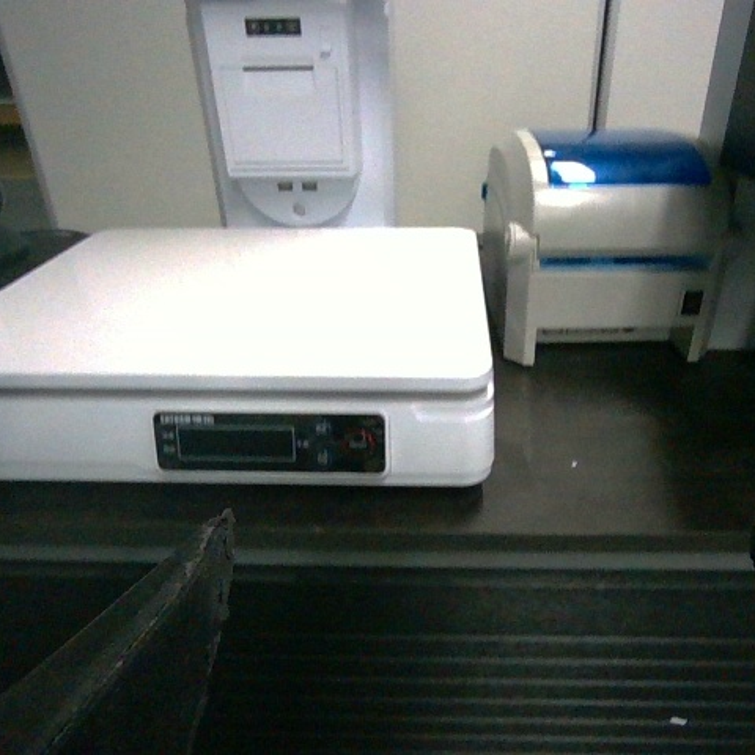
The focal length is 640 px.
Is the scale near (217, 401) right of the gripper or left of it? left
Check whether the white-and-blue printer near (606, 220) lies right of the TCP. yes
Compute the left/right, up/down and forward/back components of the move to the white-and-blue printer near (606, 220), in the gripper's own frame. right 12.1 centimetres / down 5.8 centimetres / forward 40.5 centimetres
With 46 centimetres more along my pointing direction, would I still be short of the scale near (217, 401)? no
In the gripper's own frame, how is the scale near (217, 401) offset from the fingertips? left 12.9 centimetres / down 11.2 centimetres / forward 22.5 centimetres
